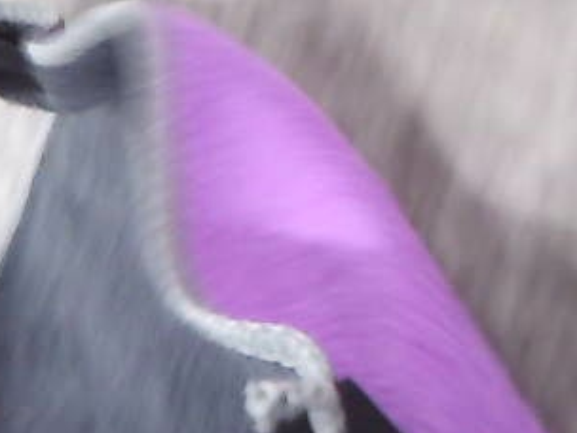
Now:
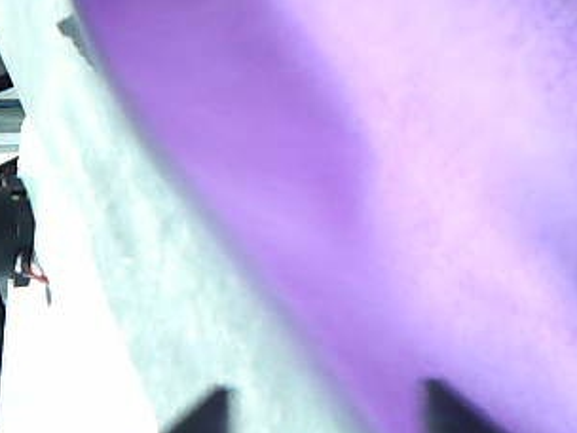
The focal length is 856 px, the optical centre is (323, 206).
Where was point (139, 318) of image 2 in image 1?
out of view
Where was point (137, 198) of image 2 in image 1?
out of view
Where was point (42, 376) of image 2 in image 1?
out of view
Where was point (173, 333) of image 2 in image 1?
out of view
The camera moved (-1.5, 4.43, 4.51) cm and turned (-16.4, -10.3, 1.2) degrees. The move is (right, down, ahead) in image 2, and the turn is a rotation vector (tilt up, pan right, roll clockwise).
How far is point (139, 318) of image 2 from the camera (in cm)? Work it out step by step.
Match in image 1: out of view, so can't triangulate
Depth by eye ≈ 36.7 cm
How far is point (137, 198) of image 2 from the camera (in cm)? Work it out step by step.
Match in image 1: out of view, so can't triangulate
Depth by eye ≈ 35.8 cm
